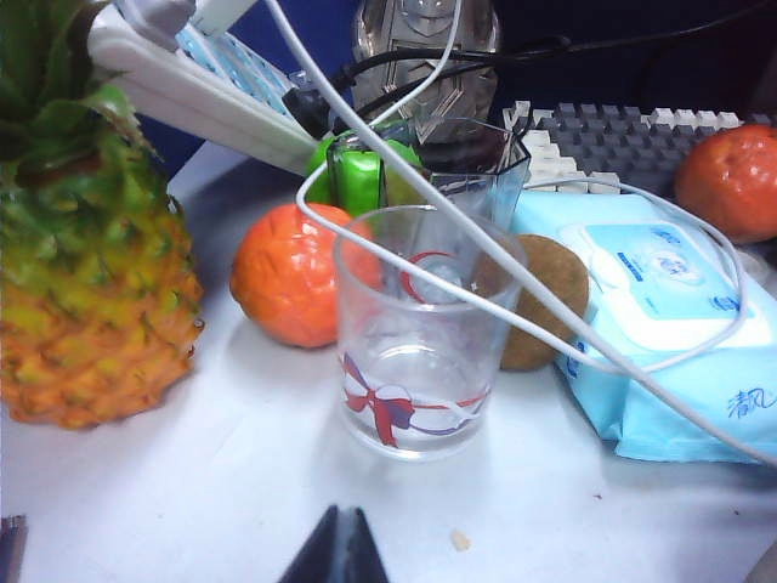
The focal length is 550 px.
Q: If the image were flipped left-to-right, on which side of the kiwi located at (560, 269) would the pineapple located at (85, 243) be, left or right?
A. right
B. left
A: A
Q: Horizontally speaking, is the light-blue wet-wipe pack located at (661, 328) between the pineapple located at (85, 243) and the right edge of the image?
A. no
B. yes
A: B
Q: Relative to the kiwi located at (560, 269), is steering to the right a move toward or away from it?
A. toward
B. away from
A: A
